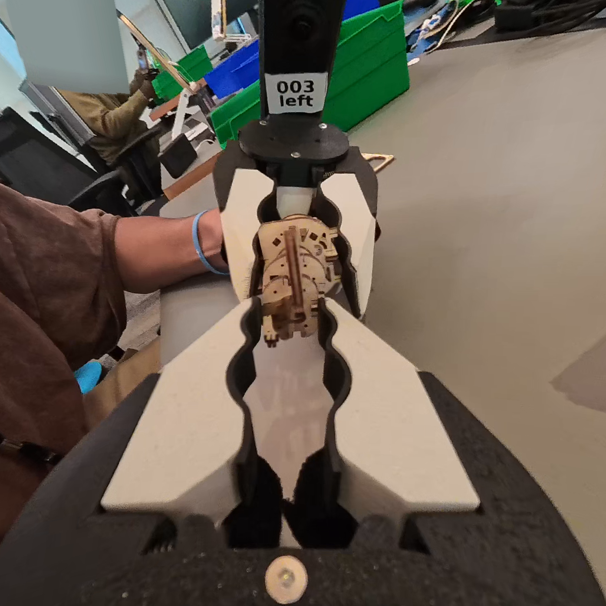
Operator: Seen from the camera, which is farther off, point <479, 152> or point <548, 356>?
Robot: point <479, 152>
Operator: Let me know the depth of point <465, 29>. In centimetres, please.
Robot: 66.4
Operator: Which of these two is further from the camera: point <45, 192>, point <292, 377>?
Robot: point <45, 192>
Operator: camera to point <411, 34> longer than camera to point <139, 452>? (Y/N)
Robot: Y
